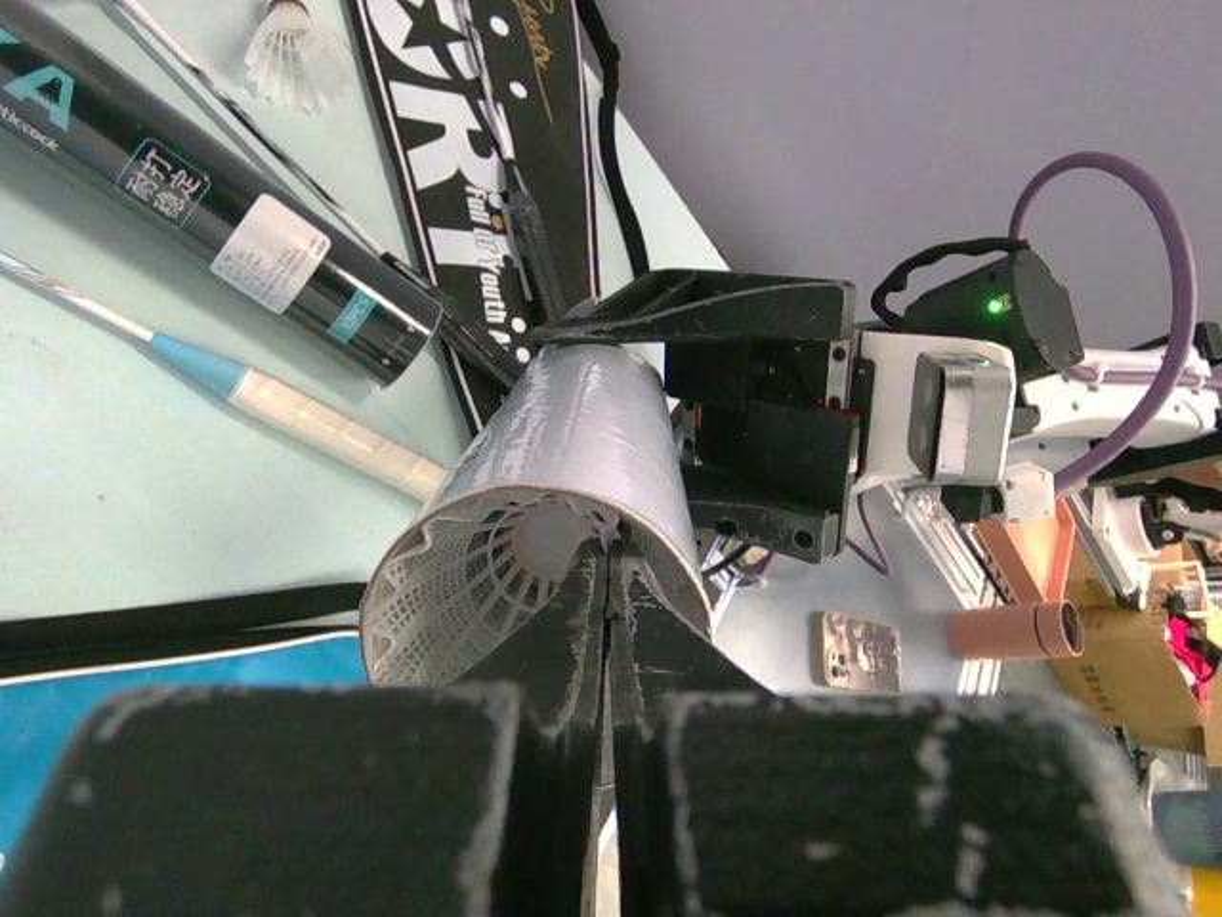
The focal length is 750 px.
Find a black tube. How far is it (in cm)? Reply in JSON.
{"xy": [73, 109], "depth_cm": 35.7}
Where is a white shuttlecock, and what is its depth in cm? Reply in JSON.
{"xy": [298, 65], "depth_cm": 51.2}
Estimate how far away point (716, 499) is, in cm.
31.8
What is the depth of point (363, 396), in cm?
48.9
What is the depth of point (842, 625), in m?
0.764
